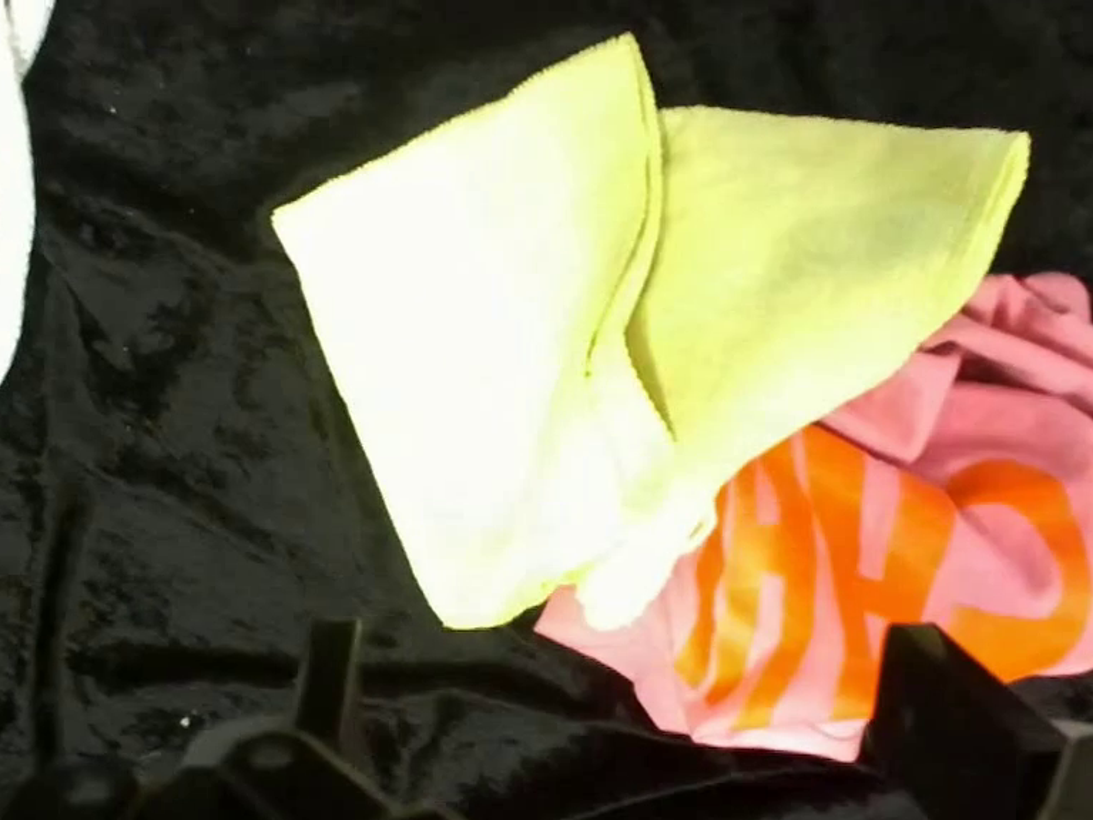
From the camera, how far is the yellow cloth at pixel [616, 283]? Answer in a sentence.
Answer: The yellow cloth at pixel [616, 283] sits about 29.8 centimetres away.
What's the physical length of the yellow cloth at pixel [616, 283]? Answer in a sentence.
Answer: I'd put the yellow cloth at pixel [616, 283] at 21.1 centimetres.
